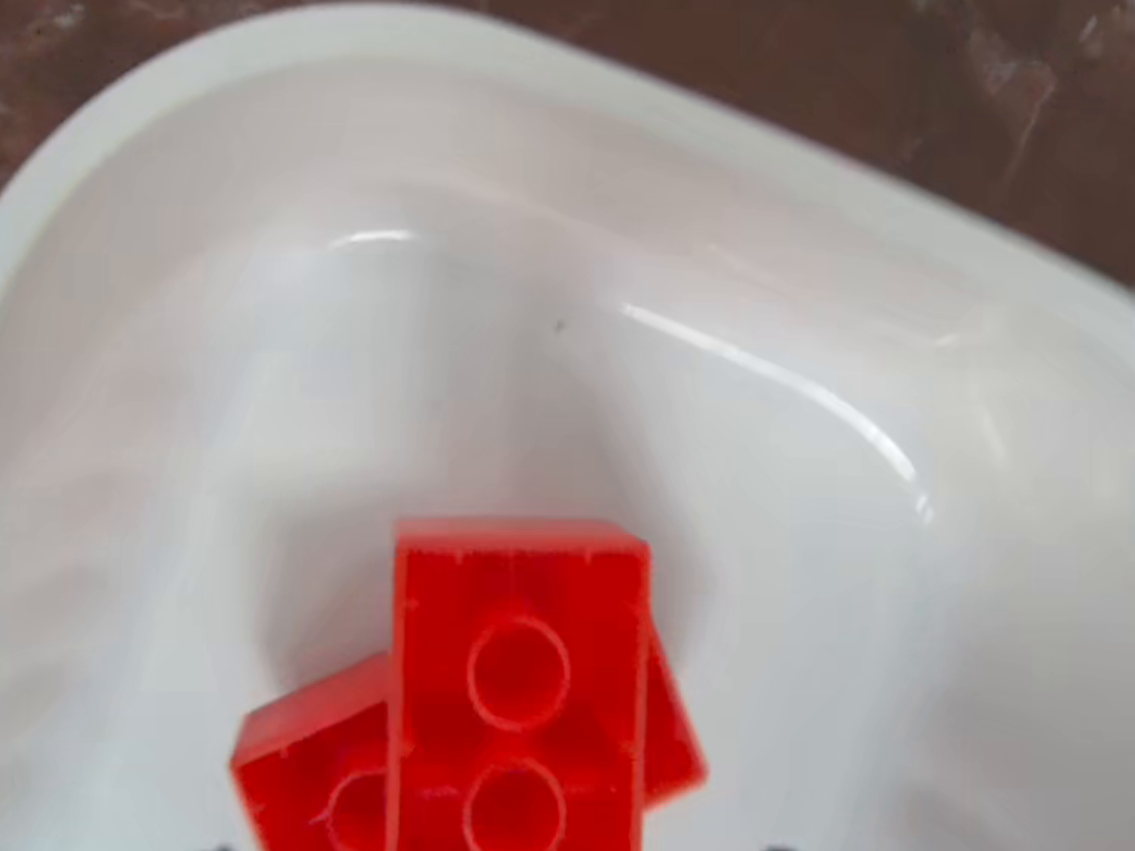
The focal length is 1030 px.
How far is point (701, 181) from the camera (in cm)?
12.2
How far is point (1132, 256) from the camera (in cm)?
18.3
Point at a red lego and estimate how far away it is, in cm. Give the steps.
Position in the image: (521, 608)
Edges: (390, 814), (639, 822)
Apparent size = sqrt((639 - 390)**2 + (822 - 814)**2) = 249 px
True size ~ 2.8 cm
Distance from the camera = focal length * true size / apparent size = 1030 * 2.8 / 249 = 11.6 cm
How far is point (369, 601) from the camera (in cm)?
17.1
